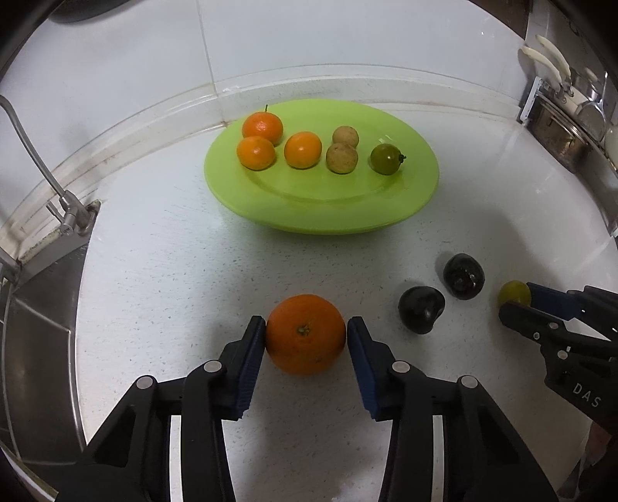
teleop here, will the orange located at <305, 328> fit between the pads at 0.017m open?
nope

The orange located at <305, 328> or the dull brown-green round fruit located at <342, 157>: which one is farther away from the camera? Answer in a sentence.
When the orange located at <305, 328> and the dull brown-green round fruit located at <342, 157> are compared by camera distance, the farther is the dull brown-green round fruit.

